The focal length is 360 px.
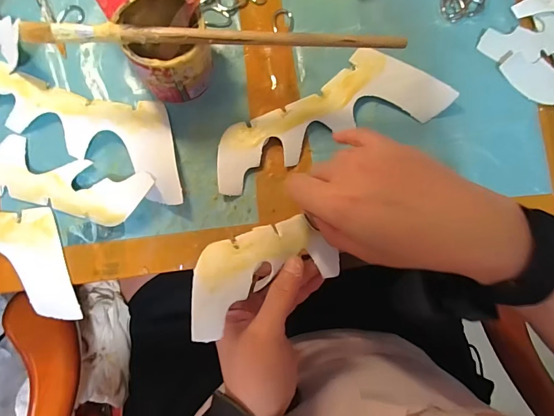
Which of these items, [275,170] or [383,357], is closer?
[275,170]

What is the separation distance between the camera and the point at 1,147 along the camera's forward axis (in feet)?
1.02

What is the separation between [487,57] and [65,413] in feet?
1.80

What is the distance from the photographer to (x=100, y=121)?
1.015ft

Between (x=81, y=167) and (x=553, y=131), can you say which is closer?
(x=81, y=167)

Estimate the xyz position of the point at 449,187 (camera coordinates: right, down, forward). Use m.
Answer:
(0.101, -0.012, 0.214)

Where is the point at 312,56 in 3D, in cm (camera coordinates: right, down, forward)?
(3.4, -14.3, 34.6)

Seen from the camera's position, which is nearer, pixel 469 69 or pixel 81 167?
pixel 81 167

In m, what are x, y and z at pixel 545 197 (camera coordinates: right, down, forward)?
(0.252, -0.010, 0.342)

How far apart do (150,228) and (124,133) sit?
0.276ft

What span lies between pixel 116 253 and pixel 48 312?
0.08 metres

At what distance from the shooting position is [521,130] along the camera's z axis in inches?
13.86

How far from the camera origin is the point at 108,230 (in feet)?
1.03

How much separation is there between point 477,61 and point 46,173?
15.98 inches

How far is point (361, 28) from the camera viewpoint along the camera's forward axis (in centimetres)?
34.6

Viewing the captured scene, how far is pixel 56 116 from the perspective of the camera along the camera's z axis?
12.14 inches

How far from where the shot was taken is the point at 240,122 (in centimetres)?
32.6

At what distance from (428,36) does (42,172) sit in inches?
14.64

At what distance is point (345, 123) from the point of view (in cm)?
33.1

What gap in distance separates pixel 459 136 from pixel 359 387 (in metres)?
0.25

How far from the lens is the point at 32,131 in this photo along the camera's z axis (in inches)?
12.35
